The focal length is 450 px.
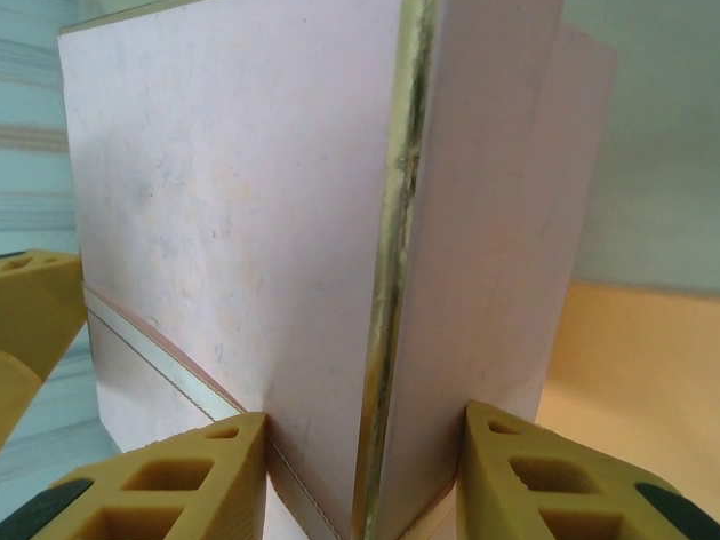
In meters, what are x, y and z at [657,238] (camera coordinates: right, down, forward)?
(0.098, -0.010, 0.148)

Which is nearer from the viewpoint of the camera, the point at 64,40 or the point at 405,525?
the point at 405,525

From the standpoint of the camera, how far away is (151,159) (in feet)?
0.342

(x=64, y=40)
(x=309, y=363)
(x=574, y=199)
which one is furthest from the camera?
(x=64, y=40)

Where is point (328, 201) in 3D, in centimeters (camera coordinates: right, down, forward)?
(-0.4, -1.0, 6.4)

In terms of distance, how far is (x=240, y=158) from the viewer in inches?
3.07

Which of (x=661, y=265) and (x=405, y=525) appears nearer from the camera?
(x=405, y=525)

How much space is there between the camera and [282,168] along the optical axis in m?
0.070

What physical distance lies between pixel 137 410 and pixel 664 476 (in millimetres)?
177

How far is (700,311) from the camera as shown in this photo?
0.141 m

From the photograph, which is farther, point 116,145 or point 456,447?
point 116,145

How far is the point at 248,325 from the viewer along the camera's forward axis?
85 millimetres

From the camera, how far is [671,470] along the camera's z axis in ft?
0.496

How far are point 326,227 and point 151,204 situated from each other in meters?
0.064

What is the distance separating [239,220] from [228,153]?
12 mm

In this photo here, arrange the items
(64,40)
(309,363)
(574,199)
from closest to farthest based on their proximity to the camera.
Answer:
(309,363)
(574,199)
(64,40)

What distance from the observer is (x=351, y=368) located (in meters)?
0.067

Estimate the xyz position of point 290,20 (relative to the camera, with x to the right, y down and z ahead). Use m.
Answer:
(-0.010, -0.035, 0.063)

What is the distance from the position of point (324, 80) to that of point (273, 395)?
0.055 meters

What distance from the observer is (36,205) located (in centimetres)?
59.3

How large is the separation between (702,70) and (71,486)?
18.5cm

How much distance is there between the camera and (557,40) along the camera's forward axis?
2.94 inches

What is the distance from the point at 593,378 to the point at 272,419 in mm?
130
